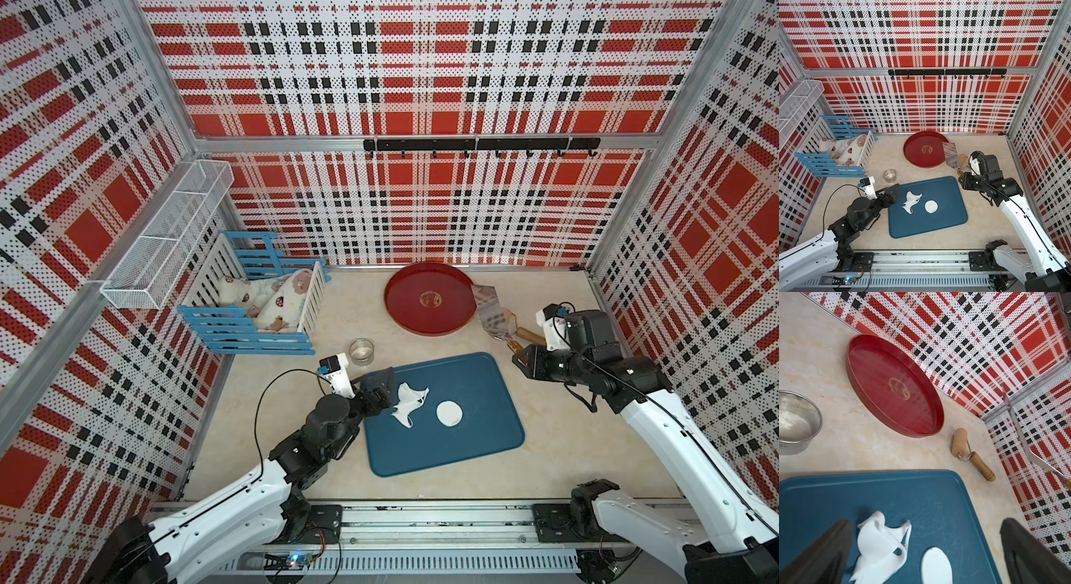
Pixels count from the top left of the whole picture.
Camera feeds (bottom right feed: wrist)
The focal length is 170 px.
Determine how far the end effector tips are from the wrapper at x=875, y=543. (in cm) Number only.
16.2
